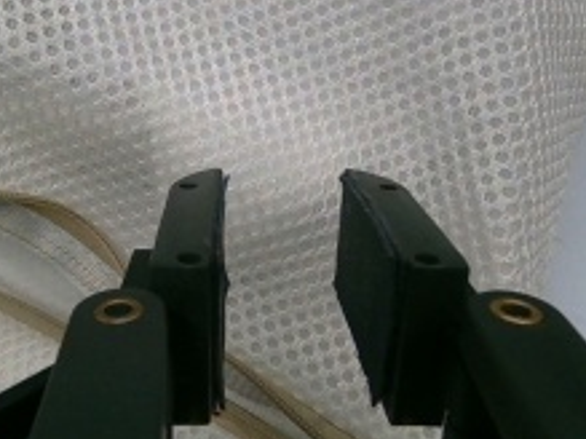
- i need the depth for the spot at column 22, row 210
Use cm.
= 14.5
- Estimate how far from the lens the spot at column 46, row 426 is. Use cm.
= 5.1
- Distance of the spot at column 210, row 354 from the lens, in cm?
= 7.6
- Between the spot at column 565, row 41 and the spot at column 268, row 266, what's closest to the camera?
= spot at column 268, row 266
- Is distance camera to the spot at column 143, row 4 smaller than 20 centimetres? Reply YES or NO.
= YES
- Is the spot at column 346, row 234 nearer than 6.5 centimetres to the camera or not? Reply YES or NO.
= NO
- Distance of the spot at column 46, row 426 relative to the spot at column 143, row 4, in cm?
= 11.6
